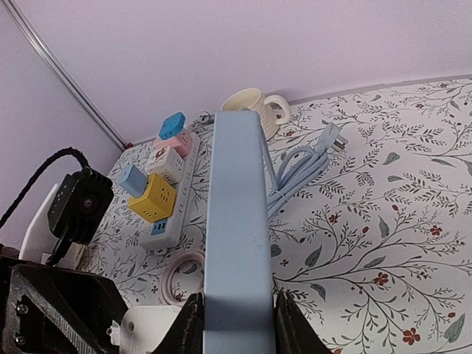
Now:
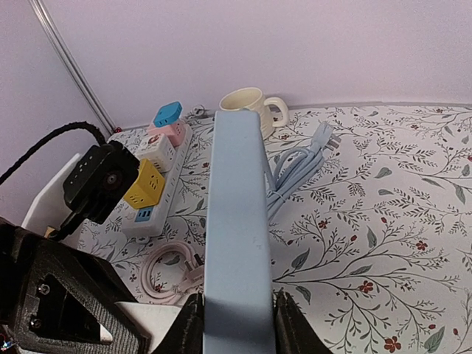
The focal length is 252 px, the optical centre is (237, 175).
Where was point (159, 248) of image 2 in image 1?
[177, 258]
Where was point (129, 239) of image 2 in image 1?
[148, 252]
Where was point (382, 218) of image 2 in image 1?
[393, 206]
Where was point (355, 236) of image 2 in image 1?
[367, 227]
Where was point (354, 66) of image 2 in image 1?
[350, 51]
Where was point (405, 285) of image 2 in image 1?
[422, 274]
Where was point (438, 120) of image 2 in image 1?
[443, 96]
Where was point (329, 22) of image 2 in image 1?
[317, 11]
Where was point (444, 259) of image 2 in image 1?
[460, 242]
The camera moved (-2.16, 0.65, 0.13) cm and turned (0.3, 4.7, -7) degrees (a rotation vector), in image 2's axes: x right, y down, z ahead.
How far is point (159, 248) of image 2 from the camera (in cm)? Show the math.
In image 1: (177, 258)
Lens distortion: too large to triangulate
Estimated depth: about 37.1 cm
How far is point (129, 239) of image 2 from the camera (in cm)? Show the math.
In image 1: (148, 252)
Lens distortion: too large to triangulate
Estimated depth: about 42.2 cm
